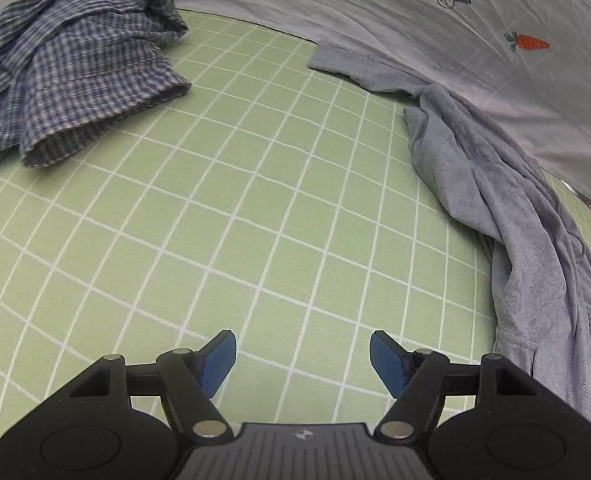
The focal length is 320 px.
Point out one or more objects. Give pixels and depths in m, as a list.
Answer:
- grey sheet (388, 4): 0.368 m
- rumpled blue checked shirt (70, 68): 0.204 m

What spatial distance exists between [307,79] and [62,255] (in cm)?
32.5

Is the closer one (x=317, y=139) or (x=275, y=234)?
(x=275, y=234)

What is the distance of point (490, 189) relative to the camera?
32.1 centimetres

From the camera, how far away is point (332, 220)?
263mm

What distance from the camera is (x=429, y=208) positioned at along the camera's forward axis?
0.990ft

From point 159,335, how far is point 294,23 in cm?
46.6

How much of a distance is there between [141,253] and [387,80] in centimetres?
36.9

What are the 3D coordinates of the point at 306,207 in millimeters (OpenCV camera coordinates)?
(9, -27, 263)

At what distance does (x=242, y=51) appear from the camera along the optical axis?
1.181 ft

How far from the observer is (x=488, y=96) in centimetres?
41.9

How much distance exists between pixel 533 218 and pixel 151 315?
15.58 inches

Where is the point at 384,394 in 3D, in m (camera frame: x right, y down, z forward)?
(0.064, 0.110, 0.202)

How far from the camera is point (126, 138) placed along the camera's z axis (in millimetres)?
254

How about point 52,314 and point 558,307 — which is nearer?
point 52,314

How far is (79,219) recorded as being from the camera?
209 mm

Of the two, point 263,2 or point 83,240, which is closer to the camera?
point 83,240

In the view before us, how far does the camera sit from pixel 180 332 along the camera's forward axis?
0.632ft
